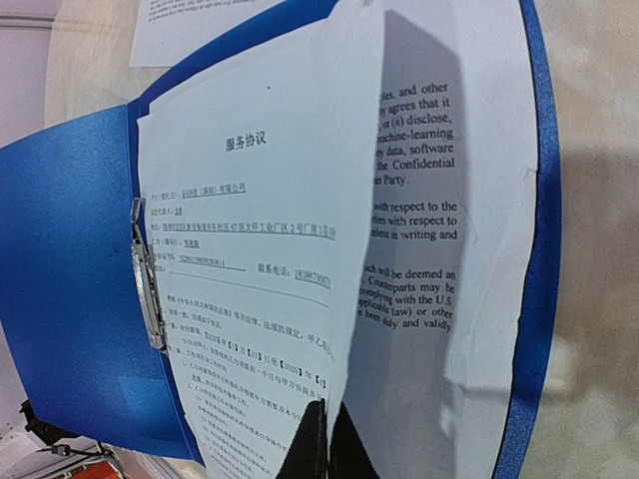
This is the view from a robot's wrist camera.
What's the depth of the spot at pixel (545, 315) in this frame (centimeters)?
approx. 8 centimeters
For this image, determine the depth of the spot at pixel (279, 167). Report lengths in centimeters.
approx. 13 centimeters
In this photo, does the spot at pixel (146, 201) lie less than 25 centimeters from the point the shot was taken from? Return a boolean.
true
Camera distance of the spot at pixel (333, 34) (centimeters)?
approx. 11 centimeters
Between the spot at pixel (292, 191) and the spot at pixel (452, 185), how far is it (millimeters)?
approx. 62 millimeters
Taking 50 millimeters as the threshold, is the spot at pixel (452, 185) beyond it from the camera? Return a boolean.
true
